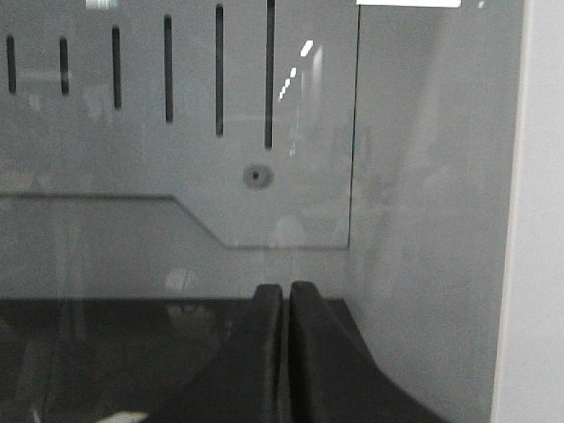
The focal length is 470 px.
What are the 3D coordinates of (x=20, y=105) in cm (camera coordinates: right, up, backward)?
(-49.9, 20.3, -90.2)

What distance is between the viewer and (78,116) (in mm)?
911

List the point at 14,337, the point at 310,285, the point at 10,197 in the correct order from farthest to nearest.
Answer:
the point at 10,197, the point at 14,337, the point at 310,285

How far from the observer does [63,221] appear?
0.967 meters

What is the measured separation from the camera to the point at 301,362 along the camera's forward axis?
92mm

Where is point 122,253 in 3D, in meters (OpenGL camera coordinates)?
(-0.333, -0.088, -0.989)

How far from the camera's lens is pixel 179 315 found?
90.9 centimetres

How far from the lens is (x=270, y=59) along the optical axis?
91.5cm

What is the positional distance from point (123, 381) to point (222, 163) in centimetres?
43.5

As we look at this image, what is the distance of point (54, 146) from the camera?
0.918 metres

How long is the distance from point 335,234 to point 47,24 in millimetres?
689

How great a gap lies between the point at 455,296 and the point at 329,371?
0.385m

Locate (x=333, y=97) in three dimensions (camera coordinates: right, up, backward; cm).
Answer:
(10.3, 22.6, -92.7)

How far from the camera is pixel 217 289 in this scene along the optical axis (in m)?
1.019

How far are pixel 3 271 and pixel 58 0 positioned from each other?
0.555m

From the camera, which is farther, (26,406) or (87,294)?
(87,294)

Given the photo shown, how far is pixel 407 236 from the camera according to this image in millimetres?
604

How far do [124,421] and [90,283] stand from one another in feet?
1.910

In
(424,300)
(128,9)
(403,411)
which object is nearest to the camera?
(403,411)

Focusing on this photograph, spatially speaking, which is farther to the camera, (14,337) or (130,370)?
(14,337)

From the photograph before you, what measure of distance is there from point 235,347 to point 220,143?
2.817 ft

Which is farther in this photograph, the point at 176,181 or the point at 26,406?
the point at 176,181

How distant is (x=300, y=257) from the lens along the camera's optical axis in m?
1.008
